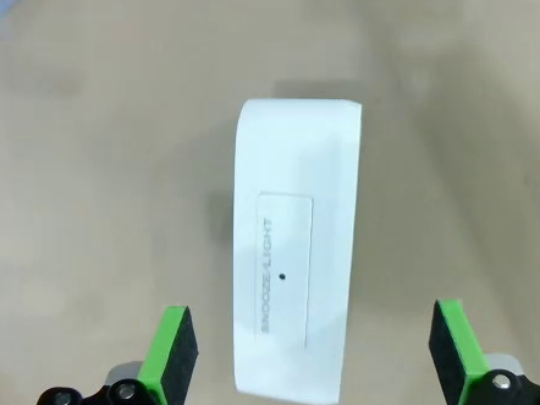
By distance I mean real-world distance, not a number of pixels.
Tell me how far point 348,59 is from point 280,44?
0.04 m

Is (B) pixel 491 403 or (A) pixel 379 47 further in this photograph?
(A) pixel 379 47

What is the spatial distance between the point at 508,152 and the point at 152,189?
20.2 cm

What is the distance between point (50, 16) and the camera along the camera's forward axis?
244 mm

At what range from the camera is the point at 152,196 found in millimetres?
255

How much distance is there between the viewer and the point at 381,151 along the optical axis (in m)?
0.23

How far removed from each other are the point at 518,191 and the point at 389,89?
3.61 inches

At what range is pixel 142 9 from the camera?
23.4 centimetres

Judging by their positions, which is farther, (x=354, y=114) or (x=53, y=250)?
(x=53, y=250)

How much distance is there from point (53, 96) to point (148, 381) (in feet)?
0.70

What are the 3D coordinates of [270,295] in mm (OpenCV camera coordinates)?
(0, 37, 177)

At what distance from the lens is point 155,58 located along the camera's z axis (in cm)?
23.8

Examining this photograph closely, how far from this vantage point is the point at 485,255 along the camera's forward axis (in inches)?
9.03

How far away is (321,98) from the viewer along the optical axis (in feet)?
0.75

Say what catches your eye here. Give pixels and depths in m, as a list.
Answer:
- clock [292, 266]: 0.173 m

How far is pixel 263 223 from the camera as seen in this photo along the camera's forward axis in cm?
17.2

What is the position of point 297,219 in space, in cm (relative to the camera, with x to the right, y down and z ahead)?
(1.0, 0.6, 16.9)

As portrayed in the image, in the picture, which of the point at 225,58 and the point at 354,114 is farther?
the point at 225,58
